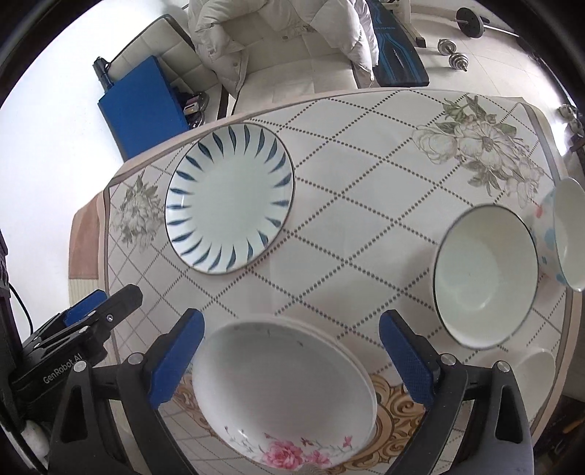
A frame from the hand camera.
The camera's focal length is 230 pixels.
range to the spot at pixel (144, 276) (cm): 31
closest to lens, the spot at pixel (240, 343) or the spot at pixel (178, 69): spot at pixel (240, 343)
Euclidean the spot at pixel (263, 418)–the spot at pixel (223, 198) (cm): 26
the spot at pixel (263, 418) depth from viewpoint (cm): 20
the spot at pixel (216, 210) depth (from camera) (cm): 26
